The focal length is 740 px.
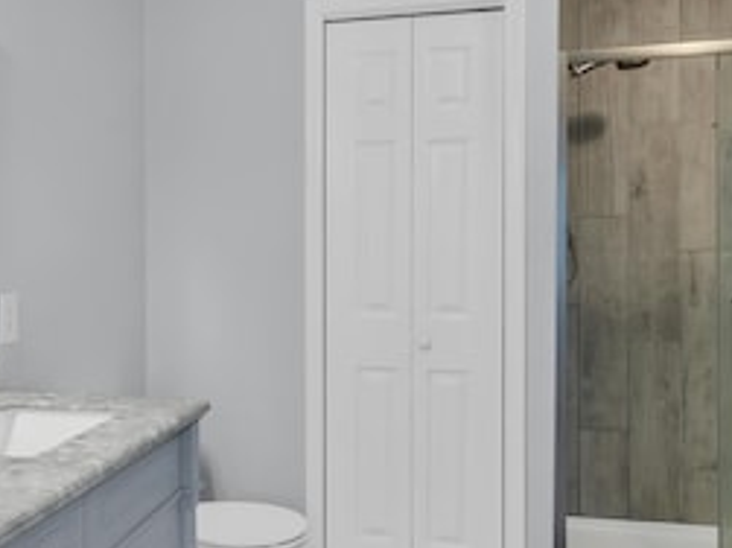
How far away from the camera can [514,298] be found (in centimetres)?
255

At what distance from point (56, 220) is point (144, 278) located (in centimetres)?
64

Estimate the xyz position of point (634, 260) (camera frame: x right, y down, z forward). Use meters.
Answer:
(1.13, -0.06, 3.27)

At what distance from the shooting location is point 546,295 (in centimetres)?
254

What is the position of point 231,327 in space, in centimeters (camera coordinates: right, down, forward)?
(-52, 20, 275)

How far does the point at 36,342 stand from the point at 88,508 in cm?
95

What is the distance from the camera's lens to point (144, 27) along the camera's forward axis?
2756 millimetres

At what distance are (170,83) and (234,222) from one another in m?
0.59

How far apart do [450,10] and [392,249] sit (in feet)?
2.81

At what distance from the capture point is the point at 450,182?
261 centimetres

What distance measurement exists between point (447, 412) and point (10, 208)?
157cm

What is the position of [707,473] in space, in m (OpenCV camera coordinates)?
(1.43, 0.84, 3.26)

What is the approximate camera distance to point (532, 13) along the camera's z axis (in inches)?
100

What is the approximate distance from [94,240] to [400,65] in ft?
4.00

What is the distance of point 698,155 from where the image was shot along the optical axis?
3.21 metres

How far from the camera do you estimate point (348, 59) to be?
2662mm

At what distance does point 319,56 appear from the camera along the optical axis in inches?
104

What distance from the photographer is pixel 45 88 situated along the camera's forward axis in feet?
6.82
